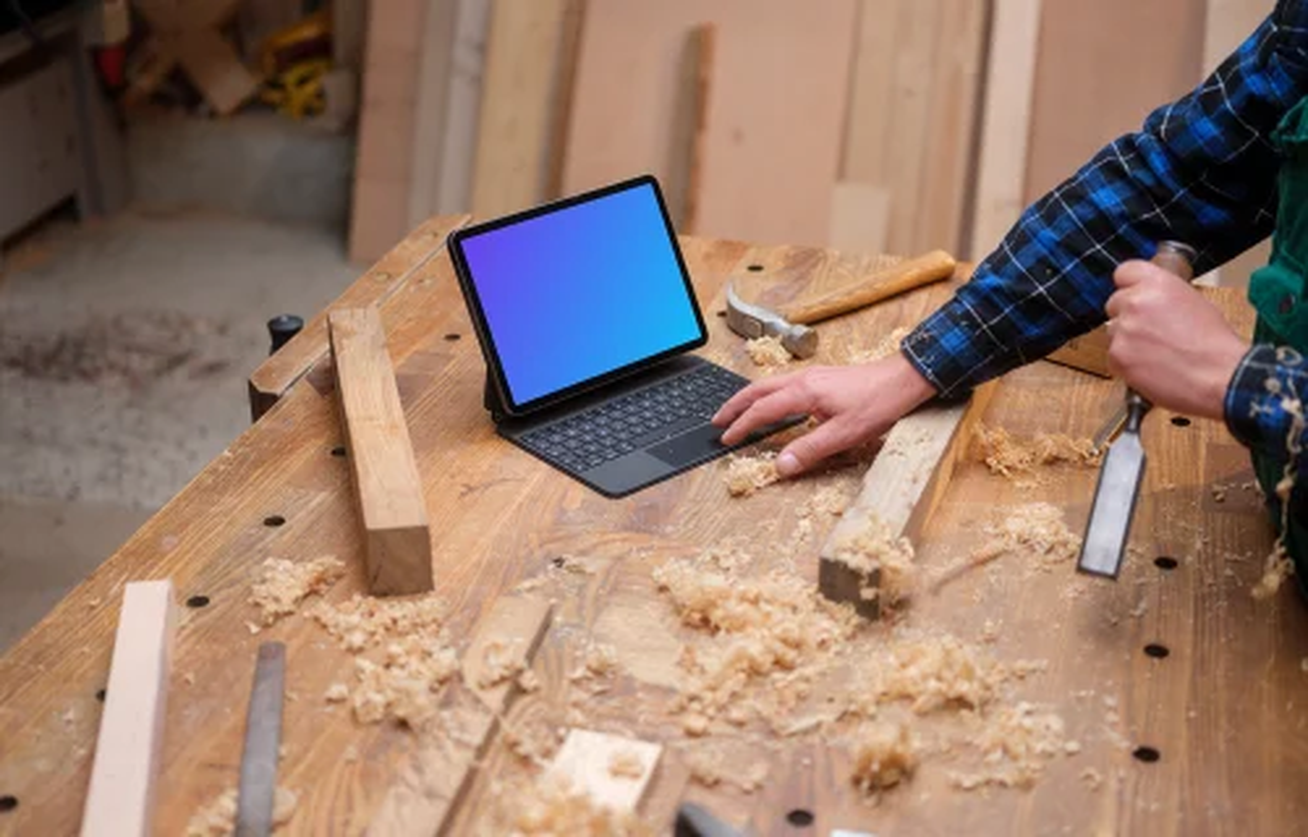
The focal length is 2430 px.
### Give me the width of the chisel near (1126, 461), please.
0.1 feet

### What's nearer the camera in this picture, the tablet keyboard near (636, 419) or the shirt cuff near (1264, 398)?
The shirt cuff

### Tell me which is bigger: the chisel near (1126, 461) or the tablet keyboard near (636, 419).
The chisel

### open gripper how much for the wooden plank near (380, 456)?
0.2 feet

